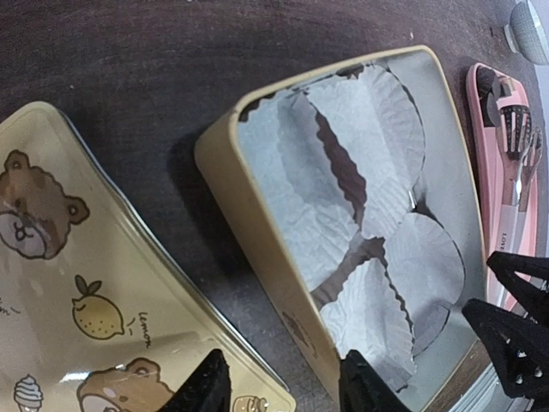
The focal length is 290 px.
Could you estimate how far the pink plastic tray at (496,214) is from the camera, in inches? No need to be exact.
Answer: 10
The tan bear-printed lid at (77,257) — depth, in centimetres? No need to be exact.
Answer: 8
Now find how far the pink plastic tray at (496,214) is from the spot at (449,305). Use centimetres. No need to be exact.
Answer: 15
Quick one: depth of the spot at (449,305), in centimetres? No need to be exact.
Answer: 17
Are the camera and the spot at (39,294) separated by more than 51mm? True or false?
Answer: true
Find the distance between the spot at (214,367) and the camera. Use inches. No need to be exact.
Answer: 3
